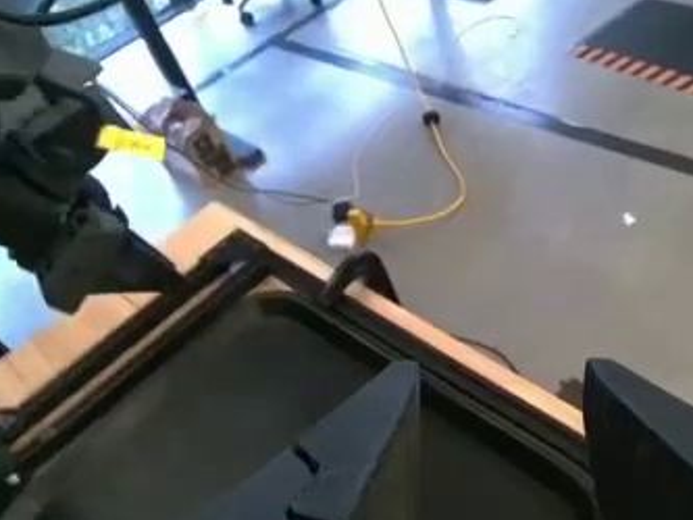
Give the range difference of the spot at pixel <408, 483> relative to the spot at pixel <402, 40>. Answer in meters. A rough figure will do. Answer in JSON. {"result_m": -3.0}
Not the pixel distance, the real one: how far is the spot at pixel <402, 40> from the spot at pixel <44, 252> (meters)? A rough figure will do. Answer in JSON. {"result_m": 2.8}
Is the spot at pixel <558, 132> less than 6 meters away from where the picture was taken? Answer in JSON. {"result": true}
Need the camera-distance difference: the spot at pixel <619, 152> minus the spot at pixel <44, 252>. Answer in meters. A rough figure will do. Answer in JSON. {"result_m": 1.6}
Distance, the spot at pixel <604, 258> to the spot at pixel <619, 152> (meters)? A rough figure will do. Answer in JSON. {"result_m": 0.5}
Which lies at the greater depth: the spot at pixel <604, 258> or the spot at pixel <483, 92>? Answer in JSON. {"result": "spot at pixel <483, 92>"}
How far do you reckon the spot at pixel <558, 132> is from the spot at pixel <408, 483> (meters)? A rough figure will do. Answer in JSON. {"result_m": 2.3}
